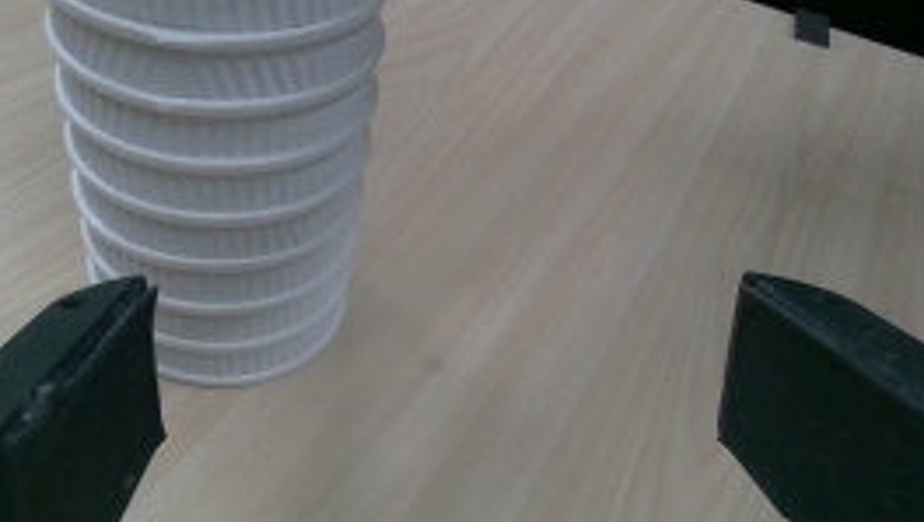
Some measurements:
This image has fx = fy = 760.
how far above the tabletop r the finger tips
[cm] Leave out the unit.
9.6
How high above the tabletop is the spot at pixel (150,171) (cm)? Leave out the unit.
7.3
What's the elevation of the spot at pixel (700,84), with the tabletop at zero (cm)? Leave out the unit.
0.0
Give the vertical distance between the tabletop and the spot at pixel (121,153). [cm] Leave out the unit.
7.6
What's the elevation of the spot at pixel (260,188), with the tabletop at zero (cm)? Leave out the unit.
7.0
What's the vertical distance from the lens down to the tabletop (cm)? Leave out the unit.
17.8
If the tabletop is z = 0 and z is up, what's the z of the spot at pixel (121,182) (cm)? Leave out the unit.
6.6
